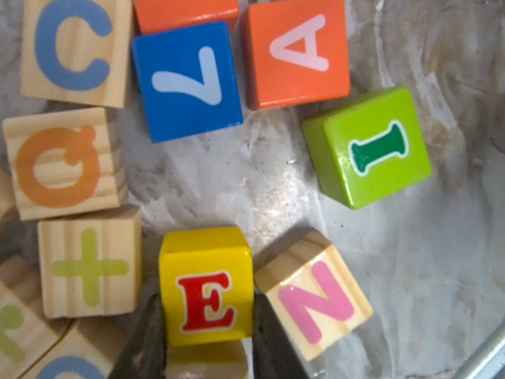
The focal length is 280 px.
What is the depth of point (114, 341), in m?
0.10
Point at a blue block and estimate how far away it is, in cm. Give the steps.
Pixel: (186, 72)
Edge pixels: (141, 90), (234, 71)
Size in pixels = √((234 − 141)² + (90 − 71)²) = 95 px
Real size ≈ 2.9 cm
Distance from the camera = focal length × real size ÷ size in pixels = 280 × 2.9 ÷ 95 = 8.5 cm
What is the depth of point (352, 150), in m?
0.09
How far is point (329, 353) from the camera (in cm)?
11.3
